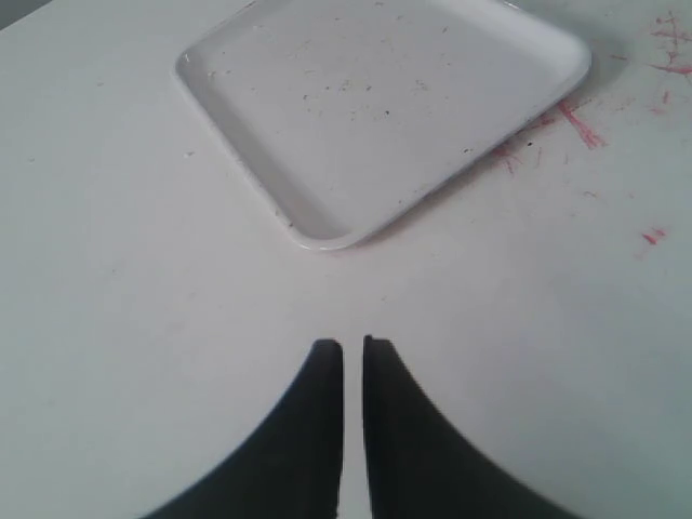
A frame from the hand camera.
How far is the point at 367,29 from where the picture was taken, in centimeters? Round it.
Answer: 47cm, roughly.
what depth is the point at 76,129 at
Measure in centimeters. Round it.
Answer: Roughly 49cm.
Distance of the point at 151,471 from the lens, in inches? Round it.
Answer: Roughly 11in from the viewpoint.
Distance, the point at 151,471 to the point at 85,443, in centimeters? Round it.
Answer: It comes to 5cm.
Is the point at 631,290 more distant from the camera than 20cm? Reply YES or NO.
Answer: YES
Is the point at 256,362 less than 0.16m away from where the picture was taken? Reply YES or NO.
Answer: NO
